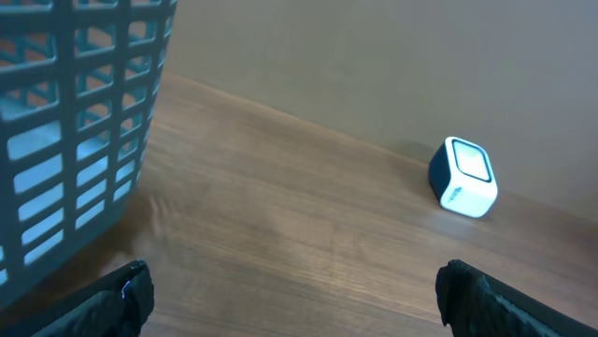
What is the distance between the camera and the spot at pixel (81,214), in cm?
About 21.2 centimeters
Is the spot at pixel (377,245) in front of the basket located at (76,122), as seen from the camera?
Nope
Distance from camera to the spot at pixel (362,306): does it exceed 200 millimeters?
Yep
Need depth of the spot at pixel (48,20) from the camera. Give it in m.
About 0.122 meters
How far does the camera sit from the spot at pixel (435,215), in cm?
About 49.5 centimeters
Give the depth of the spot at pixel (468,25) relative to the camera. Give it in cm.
About 49.9 centimeters
